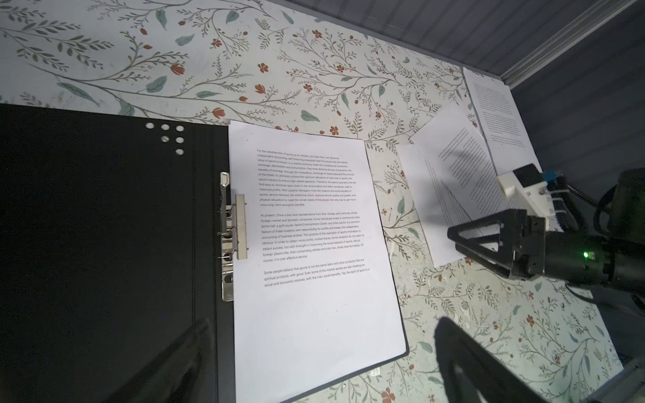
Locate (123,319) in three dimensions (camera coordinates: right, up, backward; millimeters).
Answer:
(-182, -101, -206)

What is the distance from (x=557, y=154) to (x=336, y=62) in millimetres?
665

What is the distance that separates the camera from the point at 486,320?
37.4 cm

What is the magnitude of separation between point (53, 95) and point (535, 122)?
3.338 ft

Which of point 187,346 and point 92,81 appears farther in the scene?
point 92,81

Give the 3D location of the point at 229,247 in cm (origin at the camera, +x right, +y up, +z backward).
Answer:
(-10.5, -4.7, -25.3)

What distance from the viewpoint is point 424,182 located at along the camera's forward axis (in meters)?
0.415

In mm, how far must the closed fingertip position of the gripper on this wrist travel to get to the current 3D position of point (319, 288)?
195

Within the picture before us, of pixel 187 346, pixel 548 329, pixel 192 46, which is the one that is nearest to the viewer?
pixel 187 346

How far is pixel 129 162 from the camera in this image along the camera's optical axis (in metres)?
0.244

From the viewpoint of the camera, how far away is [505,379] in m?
0.064

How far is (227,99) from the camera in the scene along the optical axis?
315 millimetres

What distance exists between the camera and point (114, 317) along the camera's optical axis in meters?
0.204

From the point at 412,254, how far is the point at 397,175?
127 millimetres

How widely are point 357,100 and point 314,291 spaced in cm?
31.4

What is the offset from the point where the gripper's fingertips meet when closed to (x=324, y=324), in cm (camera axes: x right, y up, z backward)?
(0.2, -8.7, -17.8)

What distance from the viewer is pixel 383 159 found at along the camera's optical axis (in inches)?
15.53

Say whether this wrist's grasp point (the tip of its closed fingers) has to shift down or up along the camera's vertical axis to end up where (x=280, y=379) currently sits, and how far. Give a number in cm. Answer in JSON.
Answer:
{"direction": "down", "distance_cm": 12.4}

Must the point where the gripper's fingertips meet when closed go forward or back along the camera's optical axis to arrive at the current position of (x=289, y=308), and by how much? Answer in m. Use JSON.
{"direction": "forward", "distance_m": 0.168}

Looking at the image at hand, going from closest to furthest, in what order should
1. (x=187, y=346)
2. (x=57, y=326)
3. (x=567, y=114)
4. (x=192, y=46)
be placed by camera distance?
(x=187, y=346) → (x=57, y=326) → (x=192, y=46) → (x=567, y=114)

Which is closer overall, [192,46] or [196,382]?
[196,382]

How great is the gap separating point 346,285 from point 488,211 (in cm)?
35.8

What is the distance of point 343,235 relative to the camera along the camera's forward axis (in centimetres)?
31.7

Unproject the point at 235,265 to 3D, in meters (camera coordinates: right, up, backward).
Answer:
(-0.097, -0.066, -0.252)

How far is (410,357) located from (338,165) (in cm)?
26.9

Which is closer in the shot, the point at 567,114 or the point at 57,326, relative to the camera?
the point at 57,326

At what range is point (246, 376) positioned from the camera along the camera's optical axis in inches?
8.93
